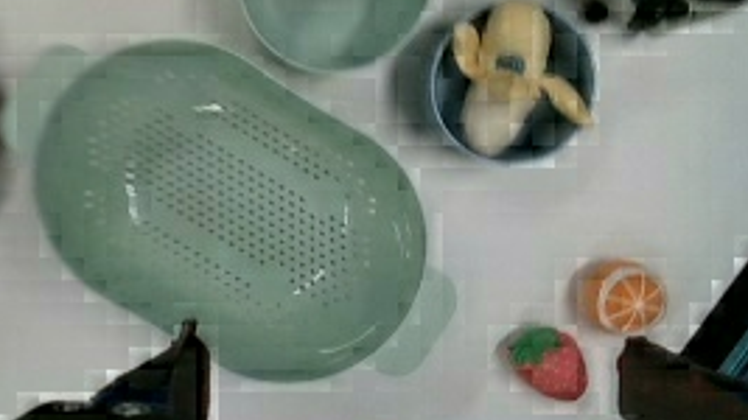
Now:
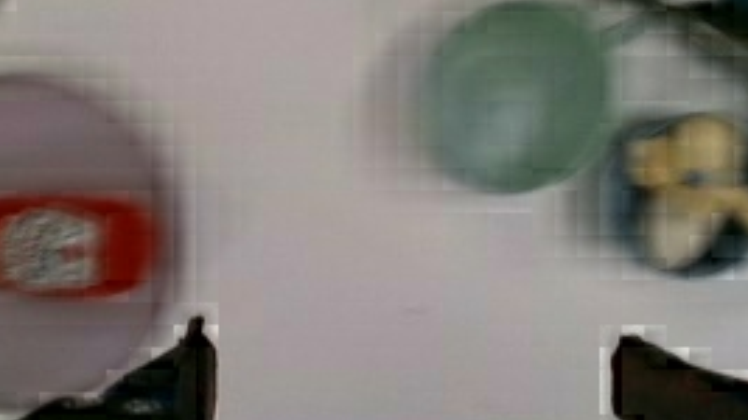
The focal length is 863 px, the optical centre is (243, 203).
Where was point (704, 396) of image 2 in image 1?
on the gripper
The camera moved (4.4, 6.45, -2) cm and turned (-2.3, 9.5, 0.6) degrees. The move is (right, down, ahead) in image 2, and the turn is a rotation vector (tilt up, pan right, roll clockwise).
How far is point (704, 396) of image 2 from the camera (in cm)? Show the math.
In image 1: it moves with the camera, so can't triangulate
Depth by eye: about 14.3 cm
